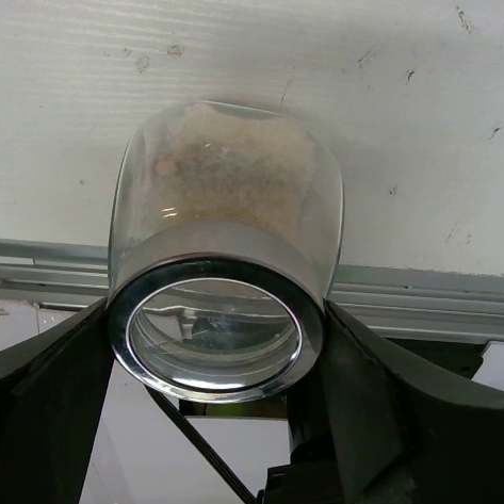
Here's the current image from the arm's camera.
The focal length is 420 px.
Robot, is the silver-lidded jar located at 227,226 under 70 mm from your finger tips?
yes

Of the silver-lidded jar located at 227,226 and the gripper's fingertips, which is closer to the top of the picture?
the silver-lidded jar located at 227,226

